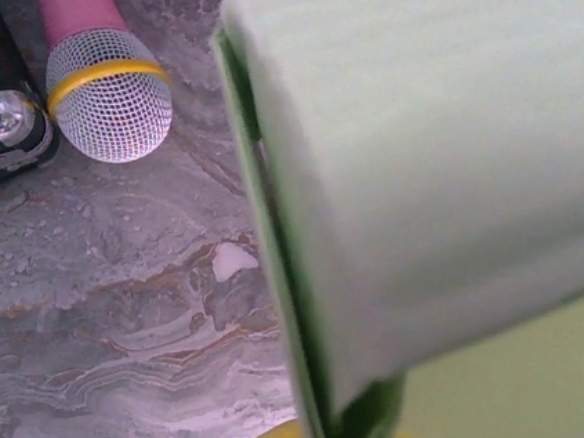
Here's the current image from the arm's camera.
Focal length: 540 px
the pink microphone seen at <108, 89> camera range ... 222 millimetres
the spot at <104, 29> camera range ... 232 millimetres
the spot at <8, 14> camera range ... 269 millimetres
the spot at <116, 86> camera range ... 223 millimetres
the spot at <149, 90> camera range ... 232 millimetres
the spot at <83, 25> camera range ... 233 millimetres
